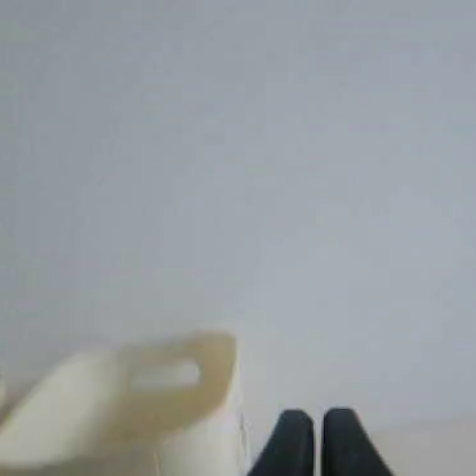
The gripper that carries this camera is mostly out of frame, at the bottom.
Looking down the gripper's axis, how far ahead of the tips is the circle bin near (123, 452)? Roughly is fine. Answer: 10 inches from the fingertips.
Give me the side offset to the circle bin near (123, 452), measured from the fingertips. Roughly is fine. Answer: 5 inches to the left, more or less.
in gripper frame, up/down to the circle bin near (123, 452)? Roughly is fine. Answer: Approximately 7 inches down.
